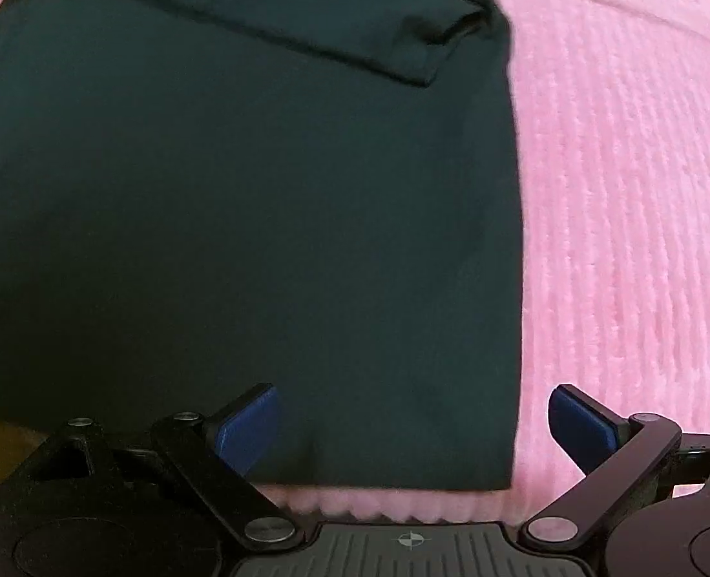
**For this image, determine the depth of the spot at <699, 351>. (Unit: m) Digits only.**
0.284

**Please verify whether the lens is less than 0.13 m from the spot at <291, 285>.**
no

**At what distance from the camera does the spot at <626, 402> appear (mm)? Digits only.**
274

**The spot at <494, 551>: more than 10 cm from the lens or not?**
no

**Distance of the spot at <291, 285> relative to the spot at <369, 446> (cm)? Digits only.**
10.3

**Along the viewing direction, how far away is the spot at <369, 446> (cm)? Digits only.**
26.7

